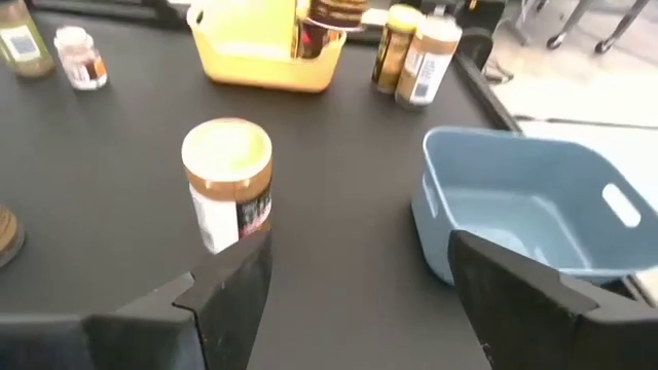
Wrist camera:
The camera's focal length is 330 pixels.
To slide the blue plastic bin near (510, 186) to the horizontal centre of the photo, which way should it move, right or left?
left

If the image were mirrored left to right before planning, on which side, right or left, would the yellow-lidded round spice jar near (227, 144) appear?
right

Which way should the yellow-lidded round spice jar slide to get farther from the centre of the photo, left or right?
left

